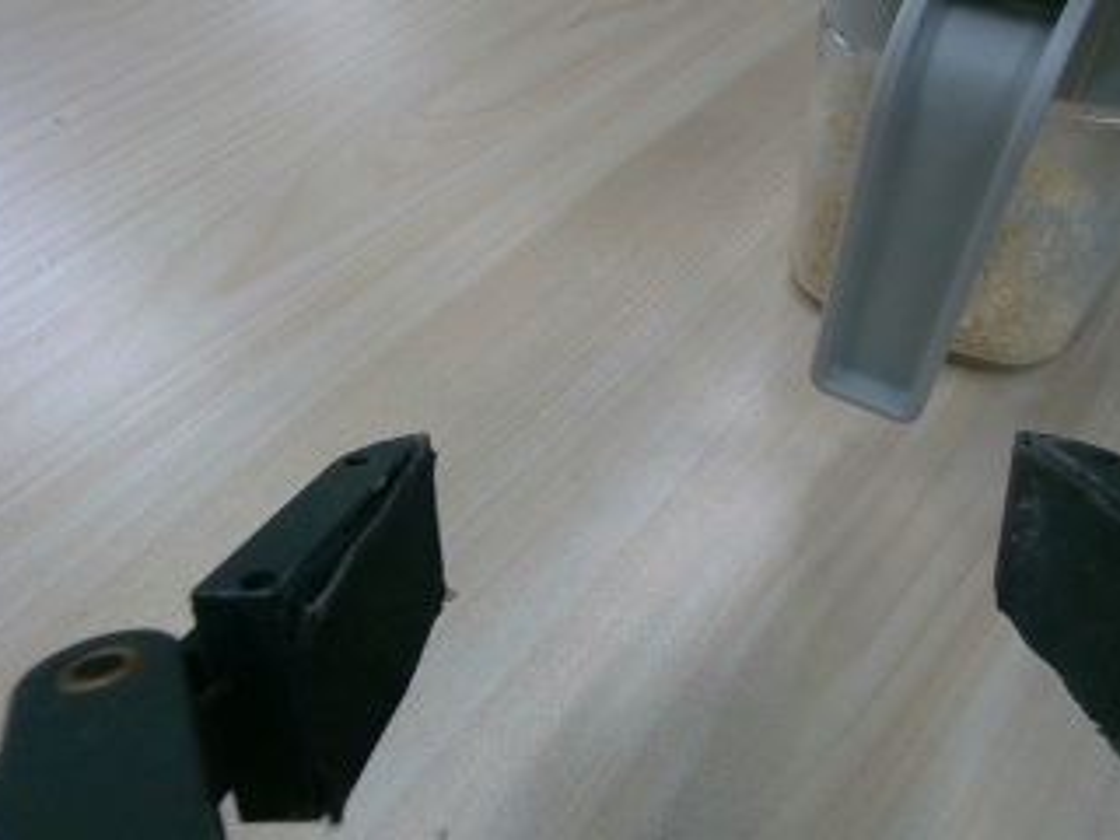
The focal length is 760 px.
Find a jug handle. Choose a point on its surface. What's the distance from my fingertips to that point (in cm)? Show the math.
Where the fingertips would meet: at (726, 470), depth ~ 11.4 cm
Jug handle: at (974, 61), depth ~ 10.3 cm
Forward = object depth - fingertip depth = 10.3 - 11.4 = -1.1 cm
Right of the fingertips ~ 3.3 cm
Down from the fingertips ~ -5.7 cm
Distance = sqrt(forward**2 + right**2 + down**2) = sqrt((-1.1)**2 + 3.3**2 + (-5.7)**2) = 6.7 cm
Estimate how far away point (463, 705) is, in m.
0.14
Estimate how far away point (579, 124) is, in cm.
23.9
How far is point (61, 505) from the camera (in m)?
0.16
